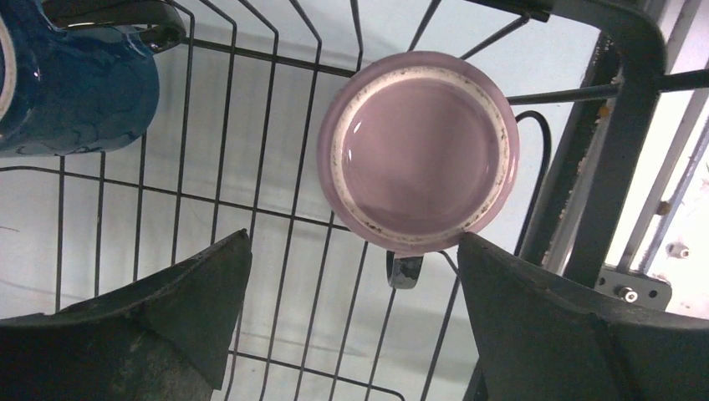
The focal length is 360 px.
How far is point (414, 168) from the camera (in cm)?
14.3
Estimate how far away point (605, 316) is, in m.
0.068
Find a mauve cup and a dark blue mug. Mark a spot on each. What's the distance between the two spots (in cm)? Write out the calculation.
Mauve cup: at (420, 139), depth ≈ 14.1 cm
Dark blue mug: at (79, 85), depth ≈ 16.6 cm
Difference in the image plane ≈ 15.7 cm
Depth difference = 16.6 − 14.1 = 2.5 cm
Total distance = √(difference in the image plane² + depth difference²) = √(15.7² + 2.5²) = 15.9 cm
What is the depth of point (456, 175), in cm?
14.3
